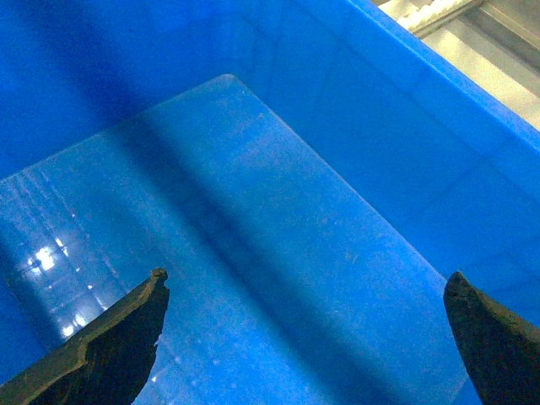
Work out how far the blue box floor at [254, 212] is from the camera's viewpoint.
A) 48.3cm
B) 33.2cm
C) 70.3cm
B) 33.2cm
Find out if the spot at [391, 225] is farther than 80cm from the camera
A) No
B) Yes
A) No
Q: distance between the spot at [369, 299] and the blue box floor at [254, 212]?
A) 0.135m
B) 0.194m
A) 0.135m
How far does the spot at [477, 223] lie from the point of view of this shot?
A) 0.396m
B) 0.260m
B) 0.260m
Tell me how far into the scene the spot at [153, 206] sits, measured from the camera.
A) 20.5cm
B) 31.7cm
B) 31.7cm
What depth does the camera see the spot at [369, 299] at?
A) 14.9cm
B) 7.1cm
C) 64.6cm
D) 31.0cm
D) 31.0cm
